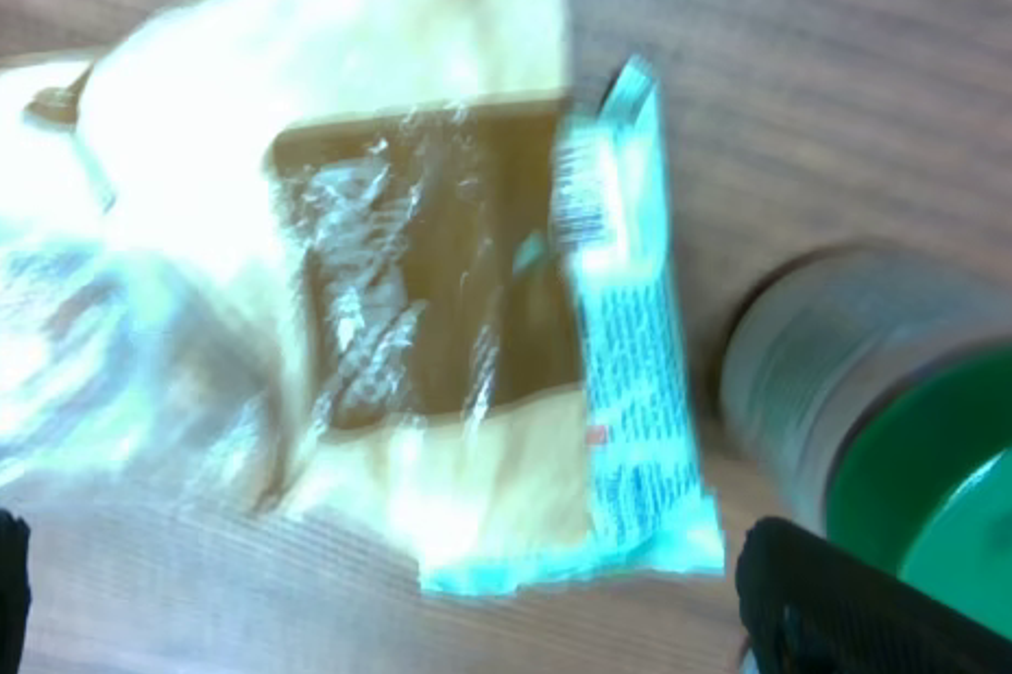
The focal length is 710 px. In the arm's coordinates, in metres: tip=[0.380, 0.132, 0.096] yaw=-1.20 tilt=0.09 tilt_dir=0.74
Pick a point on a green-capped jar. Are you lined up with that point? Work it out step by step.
Green-capped jar: pixel (932, 426)
Spot straight below the gripper: (412, 352)
Error right in the image ≈ 0.089 m
Error up in the image ≈ 0.003 m
Image right, in the arm's axes = (cos(yaw), sin(yaw)) = (cos(-1.20), sin(-1.20)) = (0.362, -0.932)
Image up, in the arm's axes = (-sin(yaw), cos(yaw)) = (0.932, 0.362)
Move = error right × image right + error up × image up = 0.089 × (0.362, -0.932) + 0.003 × (0.932, 0.362) = (0.035, -0.082) m
Goal = tip + move = (0.380, 0.132) + (0.035, -0.082) = (0.415, 0.050) m
Distance to move = √(0.035² + (-0.082)²) = 0.089 m
Lined up (within 0.02 m)? 0.089 ≥ 0.02, so no
